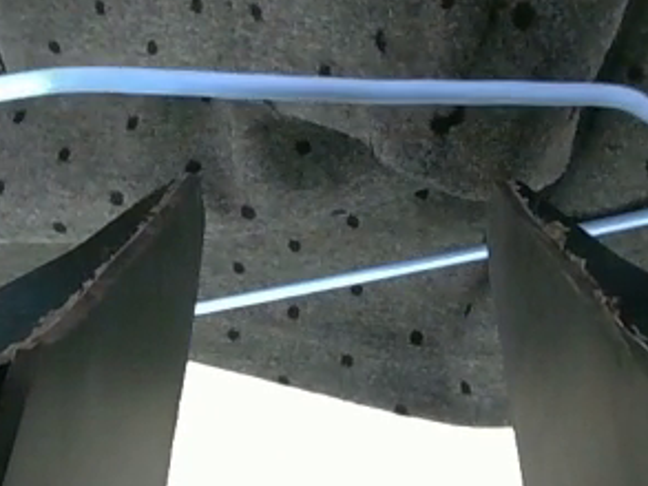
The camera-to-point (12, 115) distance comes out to 26.2 cm.
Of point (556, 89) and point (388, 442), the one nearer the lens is point (556, 89).
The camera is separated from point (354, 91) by 15.8 cm.
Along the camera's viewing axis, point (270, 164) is 21.4 cm out.
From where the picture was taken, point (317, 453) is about 28.9 cm away.
